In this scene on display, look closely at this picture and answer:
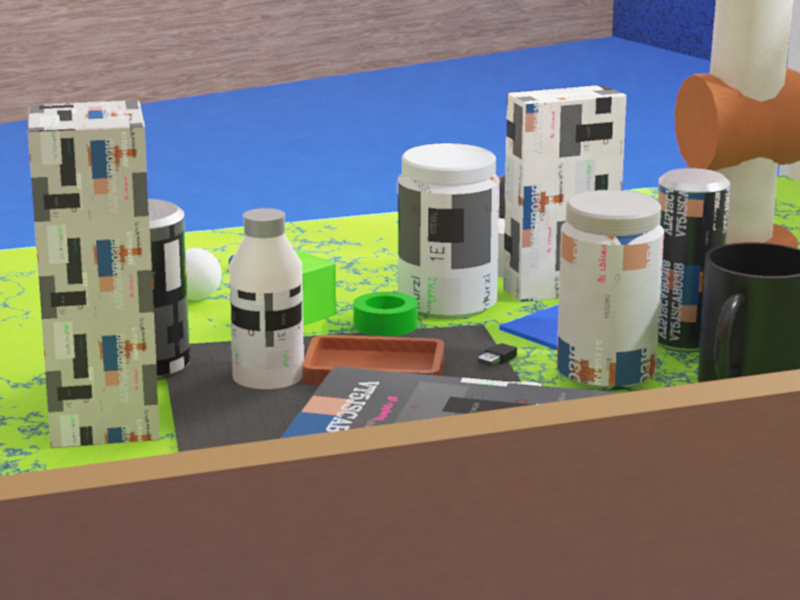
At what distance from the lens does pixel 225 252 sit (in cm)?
157.9

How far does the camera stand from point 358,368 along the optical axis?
1.267 metres

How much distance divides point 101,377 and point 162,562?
0.541 metres

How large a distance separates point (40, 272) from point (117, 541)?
53.1cm

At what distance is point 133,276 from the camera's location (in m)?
1.153

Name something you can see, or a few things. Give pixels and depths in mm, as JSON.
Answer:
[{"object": "tray", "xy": [372, 355], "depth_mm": 1327}, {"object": "plug", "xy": [498, 354], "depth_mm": 1318}]

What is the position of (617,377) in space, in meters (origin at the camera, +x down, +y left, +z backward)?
(0.056, -0.157, -1.269)

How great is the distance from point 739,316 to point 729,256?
0.072 meters

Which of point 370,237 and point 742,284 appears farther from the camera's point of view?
point 370,237

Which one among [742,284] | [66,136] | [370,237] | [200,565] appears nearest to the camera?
[200,565]

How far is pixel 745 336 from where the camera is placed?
1.244 metres

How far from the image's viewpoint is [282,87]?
16.364 feet

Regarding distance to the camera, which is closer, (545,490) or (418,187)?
(545,490)

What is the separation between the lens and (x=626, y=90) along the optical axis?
4958mm

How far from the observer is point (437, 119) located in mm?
4637

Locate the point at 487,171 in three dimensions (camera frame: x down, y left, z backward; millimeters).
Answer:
(-101, -69, -1389)

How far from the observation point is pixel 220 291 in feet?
4.857

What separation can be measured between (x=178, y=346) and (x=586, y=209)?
0.313m
